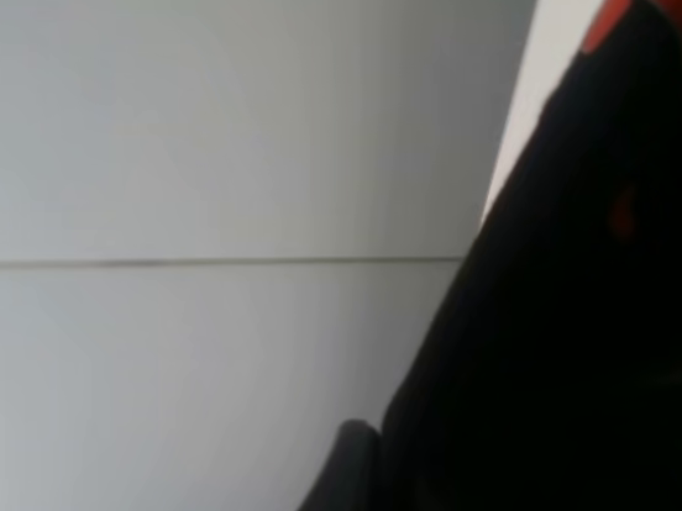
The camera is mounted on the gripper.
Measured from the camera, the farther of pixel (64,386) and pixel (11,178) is pixel (64,386).
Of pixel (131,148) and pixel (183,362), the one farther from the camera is pixel (183,362).
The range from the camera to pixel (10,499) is 28.5 inches.
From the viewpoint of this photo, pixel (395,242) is 29.5 inches away.
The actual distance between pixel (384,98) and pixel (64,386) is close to 15.3 inches.
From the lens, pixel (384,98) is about 26.4 inches away.
